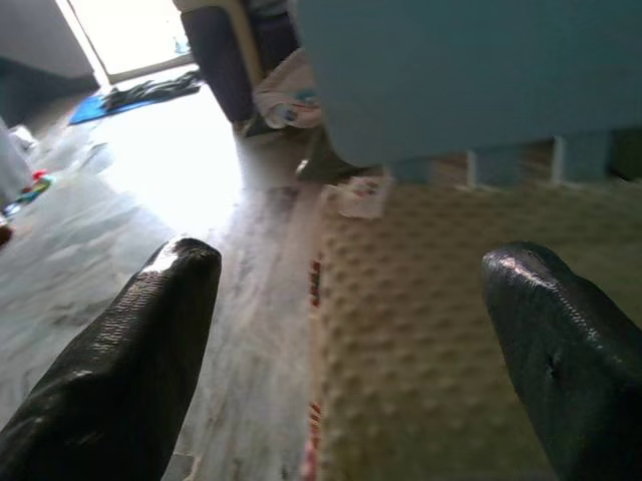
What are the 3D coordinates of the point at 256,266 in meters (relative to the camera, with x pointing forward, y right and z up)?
(1.035, -0.169, -0.069)

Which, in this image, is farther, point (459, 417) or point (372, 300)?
point (372, 300)

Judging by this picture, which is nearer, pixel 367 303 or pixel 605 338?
pixel 605 338

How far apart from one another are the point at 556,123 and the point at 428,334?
0.861ft

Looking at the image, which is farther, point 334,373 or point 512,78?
point 512,78

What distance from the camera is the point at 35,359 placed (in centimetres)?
92.8

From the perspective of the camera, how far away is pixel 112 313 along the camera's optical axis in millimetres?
68

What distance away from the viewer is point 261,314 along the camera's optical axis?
919 mm

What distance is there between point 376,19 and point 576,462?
1.242 feet

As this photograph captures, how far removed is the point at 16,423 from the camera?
5.5 cm

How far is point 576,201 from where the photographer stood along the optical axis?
1.300ft

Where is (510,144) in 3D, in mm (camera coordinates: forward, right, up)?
(425, 194, 98)

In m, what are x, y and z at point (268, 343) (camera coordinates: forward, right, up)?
(0.860, -0.115, -0.220)

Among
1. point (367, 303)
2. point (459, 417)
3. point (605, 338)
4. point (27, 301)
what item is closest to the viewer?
point (605, 338)

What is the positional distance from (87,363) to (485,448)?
283 millimetres

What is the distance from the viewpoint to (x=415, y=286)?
0.345 meters

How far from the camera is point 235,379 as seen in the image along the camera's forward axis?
810 millimetres

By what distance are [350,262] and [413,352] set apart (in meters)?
0.104

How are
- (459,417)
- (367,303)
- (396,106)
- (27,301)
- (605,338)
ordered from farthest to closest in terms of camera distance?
1. (27,301)
2. (396,106)
3. (367,303)
4. (459,417)
5. (605,338)

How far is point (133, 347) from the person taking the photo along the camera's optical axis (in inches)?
2.47

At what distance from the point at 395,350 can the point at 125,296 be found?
0.266 metres

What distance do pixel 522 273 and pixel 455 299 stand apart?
0.846 ft

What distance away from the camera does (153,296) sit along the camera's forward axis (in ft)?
0.240
